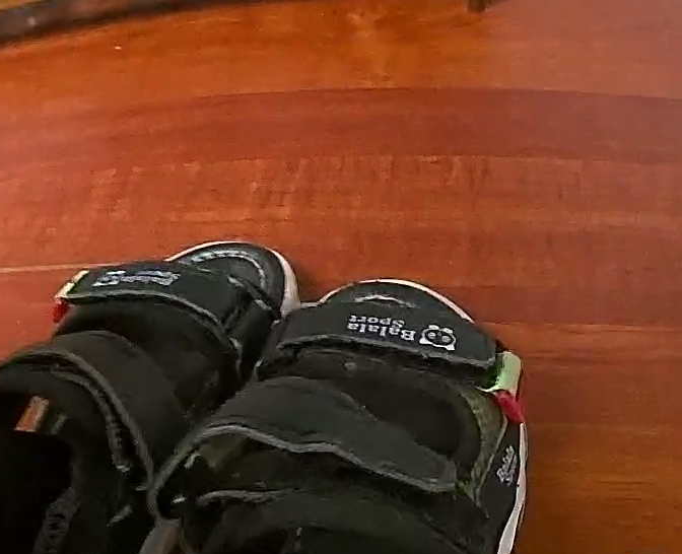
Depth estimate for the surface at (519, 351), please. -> 27.5 cm, roughly.
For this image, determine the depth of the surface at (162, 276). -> Roughly 24.8 cm from the viewpoint.
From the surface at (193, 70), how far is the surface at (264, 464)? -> 34.9 cm or so.
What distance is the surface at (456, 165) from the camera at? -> Approximately 35.4 cm.
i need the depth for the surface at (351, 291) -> I'd say 23.9 cm.
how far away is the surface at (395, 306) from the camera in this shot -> Somewhere near 22.7 cm.
